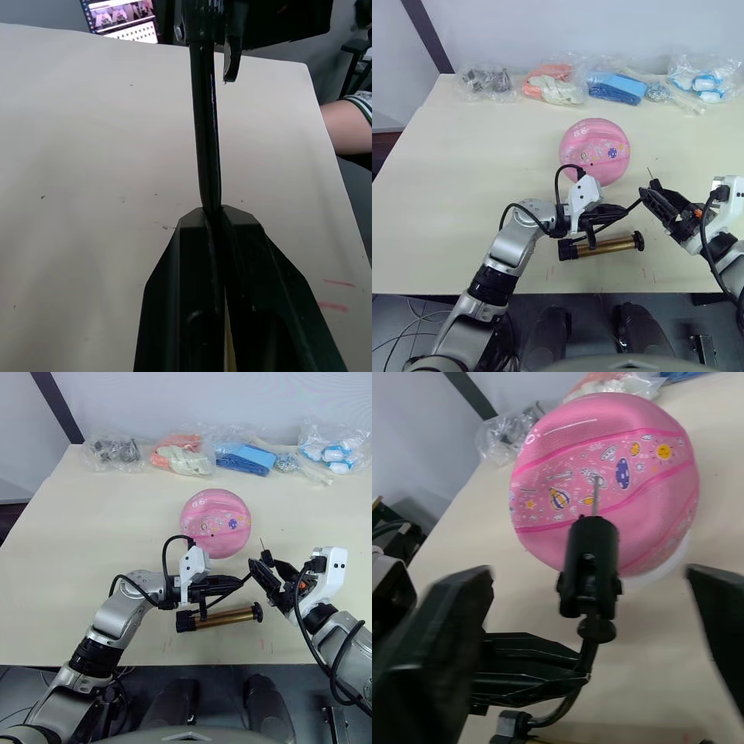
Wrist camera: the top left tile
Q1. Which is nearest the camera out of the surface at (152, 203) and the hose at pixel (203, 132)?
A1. The hose at pixel (203, 132) is closer.

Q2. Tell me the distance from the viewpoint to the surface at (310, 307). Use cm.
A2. 6.2 cm, roughly.

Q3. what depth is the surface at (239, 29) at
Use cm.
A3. That's 8.0 cm.

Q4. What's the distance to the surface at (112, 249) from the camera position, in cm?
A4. Close to 20.4 cm.

